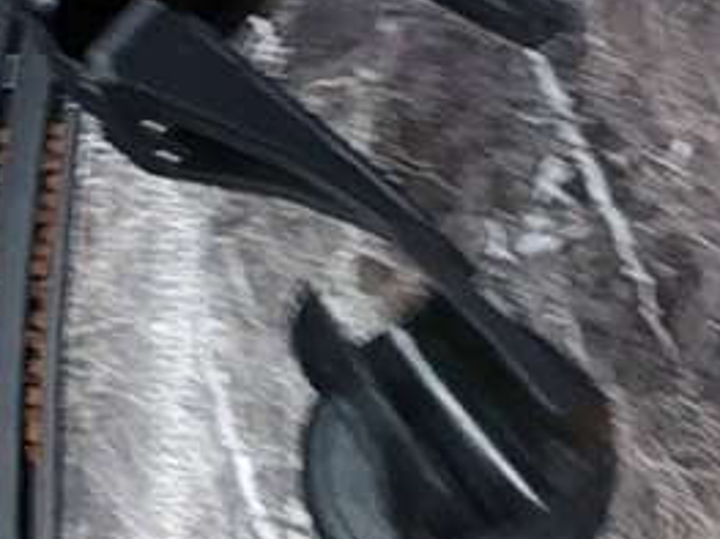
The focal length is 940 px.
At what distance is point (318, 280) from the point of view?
1.213ft

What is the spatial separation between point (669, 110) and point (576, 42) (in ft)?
0.17

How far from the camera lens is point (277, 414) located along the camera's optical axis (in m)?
0.36

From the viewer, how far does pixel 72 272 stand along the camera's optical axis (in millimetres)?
385

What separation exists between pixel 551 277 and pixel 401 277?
5.9 centimetres

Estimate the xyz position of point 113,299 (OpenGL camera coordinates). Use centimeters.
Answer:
(-10.2, -1.3, -37.9)

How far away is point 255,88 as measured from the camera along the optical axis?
193mm

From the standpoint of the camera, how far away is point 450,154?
1.248ft

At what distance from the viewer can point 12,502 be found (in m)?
0.36

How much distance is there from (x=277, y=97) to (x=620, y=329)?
202 millimetres

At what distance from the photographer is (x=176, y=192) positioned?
39.0 cm

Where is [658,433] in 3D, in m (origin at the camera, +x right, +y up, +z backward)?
(0.110, -0.062, -0.335)

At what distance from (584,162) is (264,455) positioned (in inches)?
6.78

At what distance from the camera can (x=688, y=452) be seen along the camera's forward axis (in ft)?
1.09

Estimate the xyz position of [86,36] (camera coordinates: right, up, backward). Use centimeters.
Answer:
(-6.2, 5.0, -19.9)

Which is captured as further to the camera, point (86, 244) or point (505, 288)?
point (86, 244)

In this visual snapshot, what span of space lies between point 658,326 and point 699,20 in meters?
0.14

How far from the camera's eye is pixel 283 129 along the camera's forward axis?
0.644ft

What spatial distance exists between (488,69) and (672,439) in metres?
0.17

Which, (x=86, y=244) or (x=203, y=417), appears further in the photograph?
(x=86, y=244)
